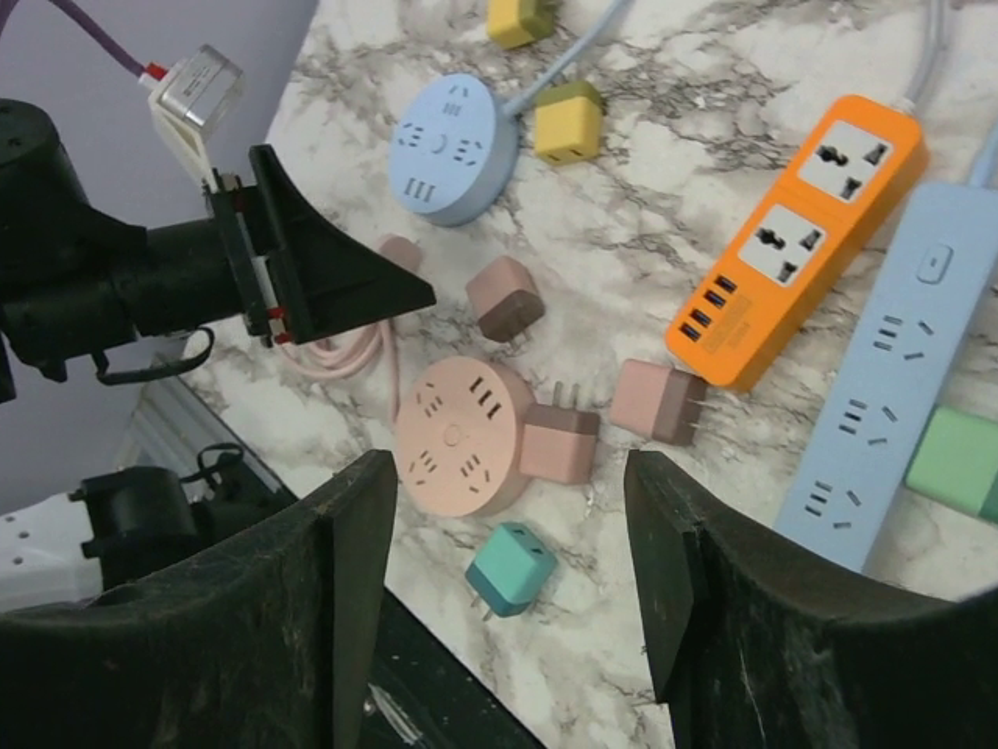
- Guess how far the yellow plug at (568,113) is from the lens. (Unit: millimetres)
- The camera is 440 millimetres from the yellow plug at (568,113).
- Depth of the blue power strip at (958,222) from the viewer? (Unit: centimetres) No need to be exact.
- 30 centimetres or so.
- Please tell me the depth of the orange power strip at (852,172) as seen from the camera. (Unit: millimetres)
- Roughly 330 millimetres.
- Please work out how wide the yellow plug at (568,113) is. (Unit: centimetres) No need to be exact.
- Approximately 4 centimetres.
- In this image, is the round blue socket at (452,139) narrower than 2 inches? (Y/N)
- N
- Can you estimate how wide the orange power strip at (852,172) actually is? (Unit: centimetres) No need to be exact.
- 5 centimetres or so.
